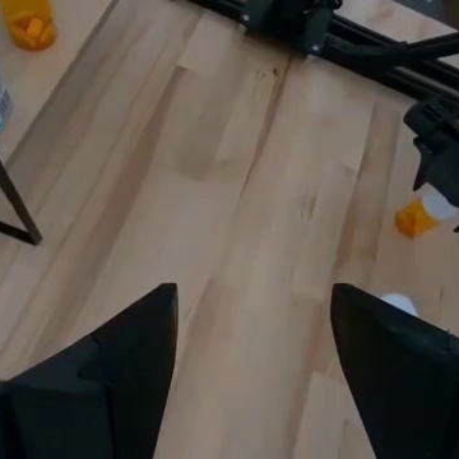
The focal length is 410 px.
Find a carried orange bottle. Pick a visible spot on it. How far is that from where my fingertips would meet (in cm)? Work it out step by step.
Where the fingertips would meet: pixel (260, 305), depth ≈ 11.0 cm
Carried orange bottle: pixel (38, 32), depth ≈ 33.0 cm
Ahead = object depth - fingertip depth = 33.0 - 11.0 = 22.0 cm
Right of the fingertips ≈ -15.8 cm
Down from the fingertips ≈ -18.1 cm
Total distance = √(ahead² + right² + down²) = √(22.0² + (-15.8)² + (-18.1)²) = 32.6 cm
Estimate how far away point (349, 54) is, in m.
0.597
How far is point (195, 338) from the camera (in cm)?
43.6
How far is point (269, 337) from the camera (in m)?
0.454
